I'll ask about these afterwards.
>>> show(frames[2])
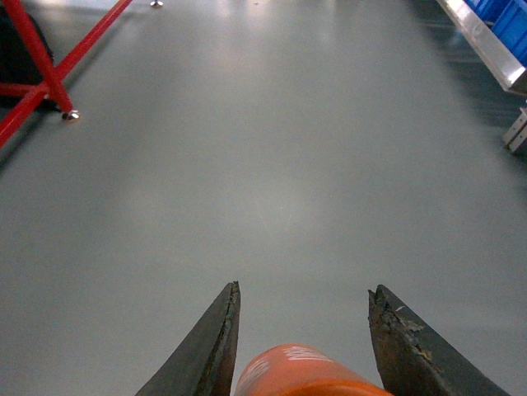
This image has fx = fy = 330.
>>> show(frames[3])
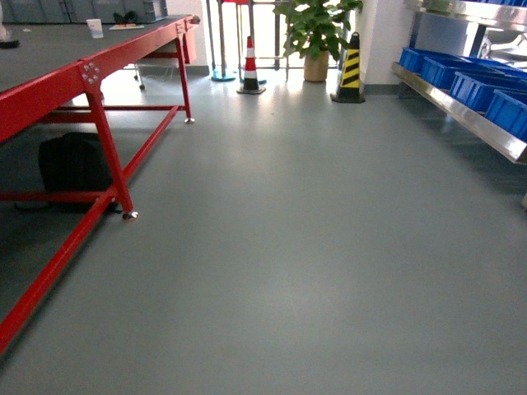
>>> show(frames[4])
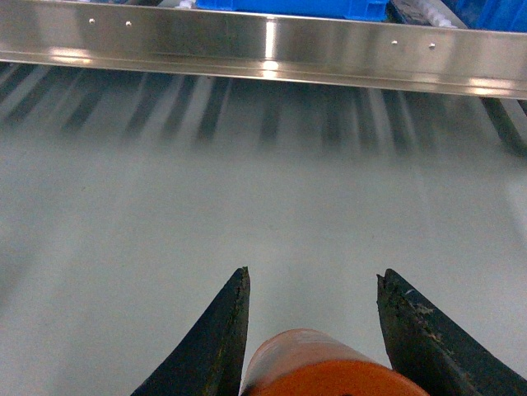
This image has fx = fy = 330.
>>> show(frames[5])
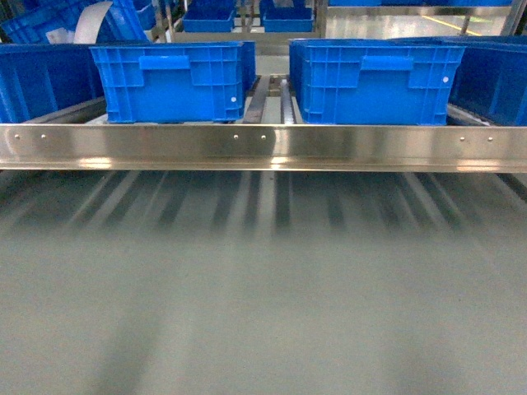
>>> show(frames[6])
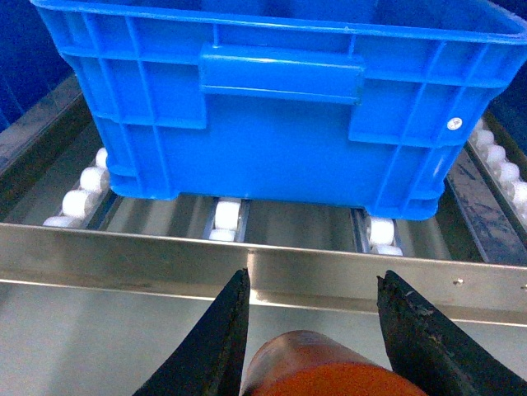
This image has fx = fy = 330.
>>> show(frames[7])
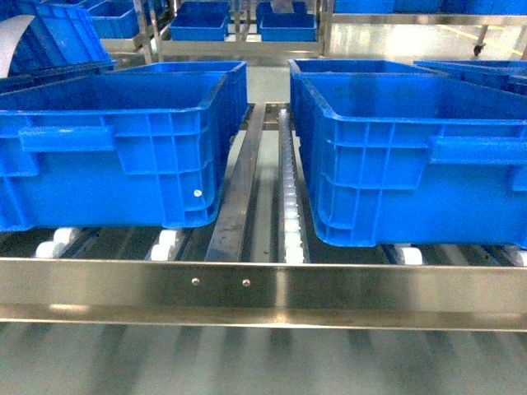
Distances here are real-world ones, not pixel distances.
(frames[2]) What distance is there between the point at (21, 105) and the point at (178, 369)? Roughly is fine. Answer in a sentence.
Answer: The actual distance between the point at (21, 105) and the point at (178, 369) is close to 1730 millimeters.
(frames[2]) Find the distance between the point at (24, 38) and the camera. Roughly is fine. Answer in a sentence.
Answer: Along the camera's viewing axis, the point at (24, 38) is 1272 millimeters out.
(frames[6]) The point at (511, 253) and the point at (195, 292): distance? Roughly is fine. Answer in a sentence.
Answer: In the real scene, the point at (511, 253) and the point at (195, 292) are separated by 282 millimeters, point to point.
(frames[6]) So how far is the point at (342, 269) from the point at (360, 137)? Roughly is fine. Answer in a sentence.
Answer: Measured in 3D, the distance from the point at (342, 269) to the point at (360, 137) is 105 millimeters.
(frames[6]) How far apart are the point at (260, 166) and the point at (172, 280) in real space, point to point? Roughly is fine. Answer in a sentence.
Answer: distance from the point at (260, 166) to the point at (172, 280) is roughly 127 millimeters
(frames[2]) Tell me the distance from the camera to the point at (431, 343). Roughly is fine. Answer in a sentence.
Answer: The distance from the camera to the point at (431, 343) is 75 millimeters.
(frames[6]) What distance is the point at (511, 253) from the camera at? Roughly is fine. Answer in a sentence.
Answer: As far as I can tell, the point at (511, 253) is 288 millimeters from the camera.
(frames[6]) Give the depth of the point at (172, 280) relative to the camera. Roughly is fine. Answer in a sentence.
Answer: The distance between the lens and the point at (172, 280) is 291 millimeters.
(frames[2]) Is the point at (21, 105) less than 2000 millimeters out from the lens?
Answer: yes
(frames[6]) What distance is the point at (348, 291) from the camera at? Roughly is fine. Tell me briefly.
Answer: The point at (348, 291) is at a depth of 288 millimeters.
